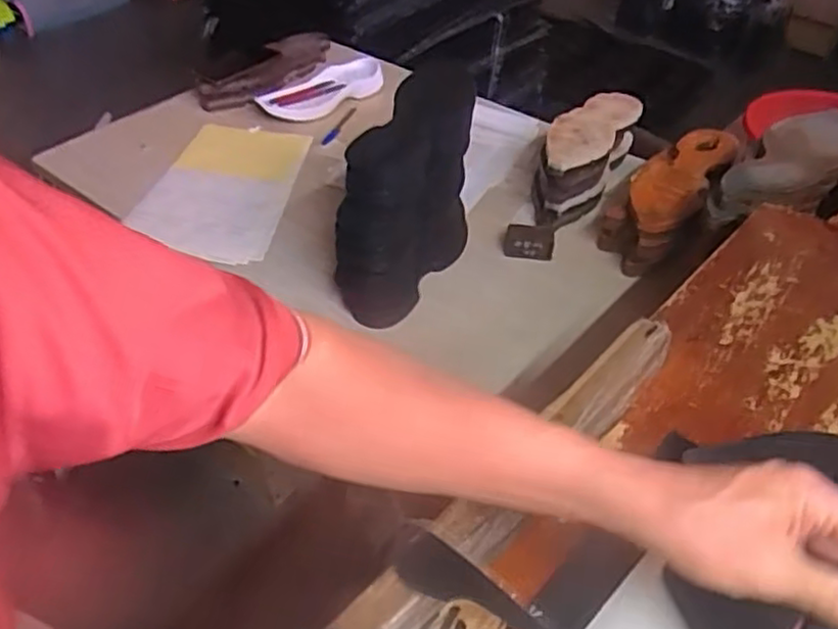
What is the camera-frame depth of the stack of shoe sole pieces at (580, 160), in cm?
107.6
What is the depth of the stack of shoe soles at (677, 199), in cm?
103.4
